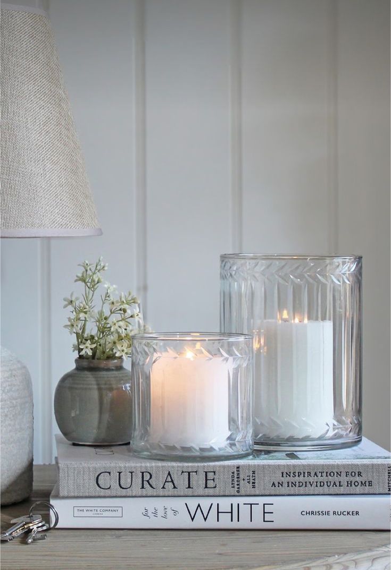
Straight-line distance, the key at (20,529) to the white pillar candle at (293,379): 10.6 inches.
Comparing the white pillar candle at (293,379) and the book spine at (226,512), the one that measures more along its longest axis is the book spine.
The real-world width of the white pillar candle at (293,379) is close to 2.7 inches.
